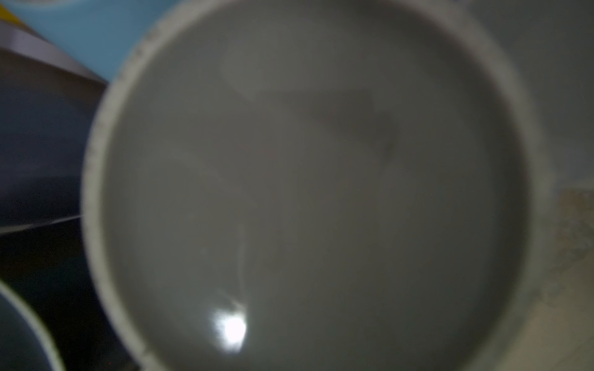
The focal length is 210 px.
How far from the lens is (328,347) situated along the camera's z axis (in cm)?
6.2

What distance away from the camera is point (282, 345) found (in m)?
0.113

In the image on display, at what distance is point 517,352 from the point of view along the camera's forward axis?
0.146 metres

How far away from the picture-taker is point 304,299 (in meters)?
0.116

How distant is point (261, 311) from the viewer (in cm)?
11.5

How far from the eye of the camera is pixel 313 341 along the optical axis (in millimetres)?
73

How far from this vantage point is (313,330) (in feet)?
0.327

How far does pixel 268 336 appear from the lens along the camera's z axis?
6.6 cm
